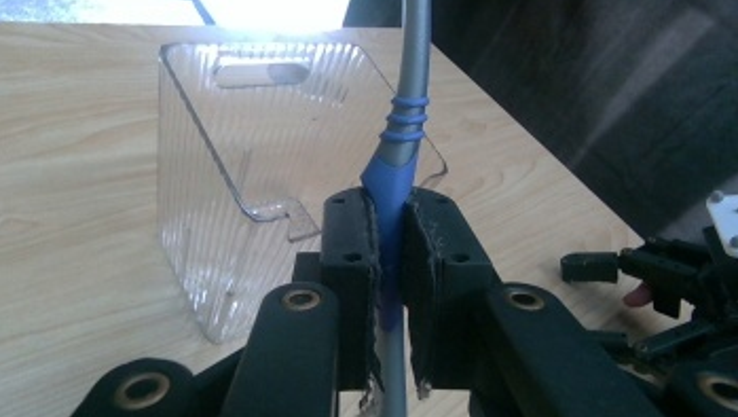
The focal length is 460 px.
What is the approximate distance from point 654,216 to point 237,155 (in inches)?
51.26

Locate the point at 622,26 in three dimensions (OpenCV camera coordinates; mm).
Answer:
(635, -457, 1190)

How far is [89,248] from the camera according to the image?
0.234 metres

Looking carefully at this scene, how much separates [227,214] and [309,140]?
12.1cm

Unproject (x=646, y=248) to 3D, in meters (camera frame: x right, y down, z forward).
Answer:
(0.211, 0.031, 0.361)

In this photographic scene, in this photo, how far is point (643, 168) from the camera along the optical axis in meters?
1.245

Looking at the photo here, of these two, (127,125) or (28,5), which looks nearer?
(127,125)

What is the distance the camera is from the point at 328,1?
212.5 centimetres

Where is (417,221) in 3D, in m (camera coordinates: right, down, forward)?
(0.009, 0.003, 0.092)

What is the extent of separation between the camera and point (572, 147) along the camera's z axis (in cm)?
136.3

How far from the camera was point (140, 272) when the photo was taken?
9.34 inches

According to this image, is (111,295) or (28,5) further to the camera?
(28,5)

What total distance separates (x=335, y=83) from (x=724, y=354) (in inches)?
10.73

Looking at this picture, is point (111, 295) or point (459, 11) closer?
point (111, 295)

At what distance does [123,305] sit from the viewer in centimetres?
22.2

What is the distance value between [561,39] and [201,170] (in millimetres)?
1350

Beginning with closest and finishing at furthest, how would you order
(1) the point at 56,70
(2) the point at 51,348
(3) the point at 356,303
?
(3) the point at 356,303
(2) the point at 51,348
(1) the point at 56,70

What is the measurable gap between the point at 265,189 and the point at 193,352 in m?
0.111

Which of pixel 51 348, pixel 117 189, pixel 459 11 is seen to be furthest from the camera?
pixel 459 11

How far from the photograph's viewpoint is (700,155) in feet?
3.783

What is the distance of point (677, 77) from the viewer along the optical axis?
1.142 metres

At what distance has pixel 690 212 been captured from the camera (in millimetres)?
1199

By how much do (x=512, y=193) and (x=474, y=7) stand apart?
119.7 centimetres
